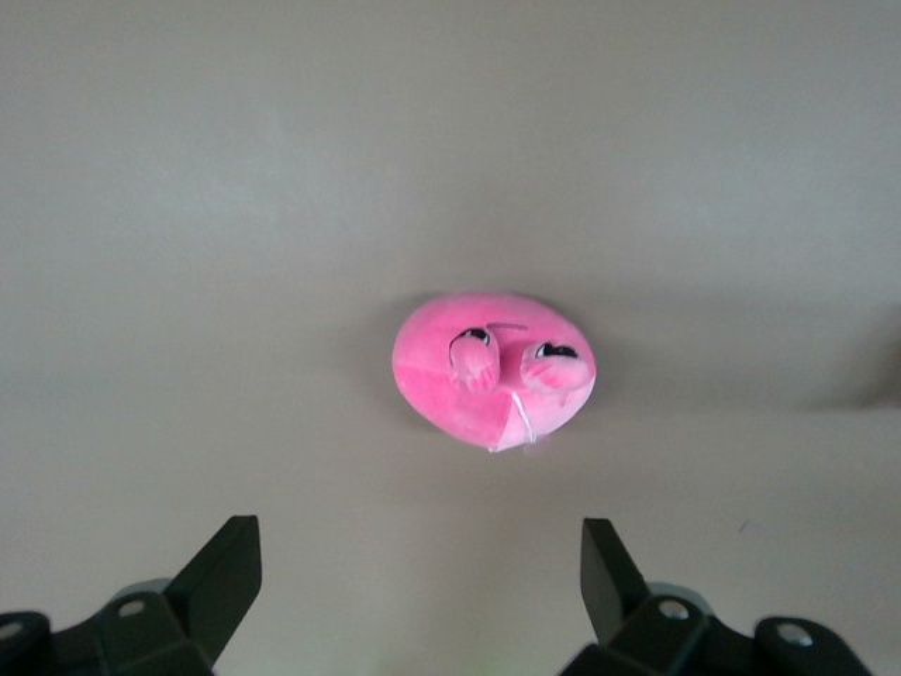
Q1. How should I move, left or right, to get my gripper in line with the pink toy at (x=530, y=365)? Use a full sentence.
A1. To reach the pink toy at (x=530, y=365), the hand has to go right.

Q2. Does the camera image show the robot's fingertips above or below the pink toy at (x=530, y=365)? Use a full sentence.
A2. The robot's fingertips appear below the pink toy at (x=530, y=365) in the camera image.

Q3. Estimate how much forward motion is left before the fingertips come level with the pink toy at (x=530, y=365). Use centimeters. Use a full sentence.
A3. Along the tool axis, the pink toy at (x=530, y=365) sits beyond the tool tip by 29.4cm.

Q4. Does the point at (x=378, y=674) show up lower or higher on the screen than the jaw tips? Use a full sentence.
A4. The point at (x=378, y=674) is lower in the image.

